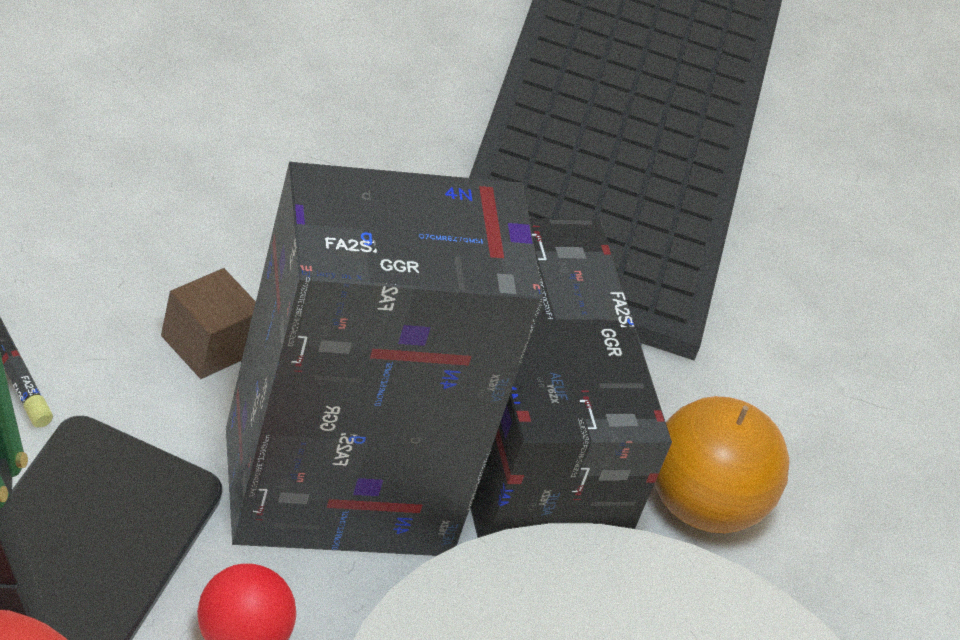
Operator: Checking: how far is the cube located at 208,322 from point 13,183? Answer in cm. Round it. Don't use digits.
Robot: fourteen centimetres
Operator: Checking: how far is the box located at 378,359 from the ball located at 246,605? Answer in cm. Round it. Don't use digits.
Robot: eleven centimetres
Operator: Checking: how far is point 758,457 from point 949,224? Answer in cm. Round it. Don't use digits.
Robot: twenty-eight centimetres
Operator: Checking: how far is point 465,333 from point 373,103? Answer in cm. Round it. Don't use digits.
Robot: thirty-two centimetres
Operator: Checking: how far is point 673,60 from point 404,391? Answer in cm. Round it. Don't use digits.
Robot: thirty-nine centimetres
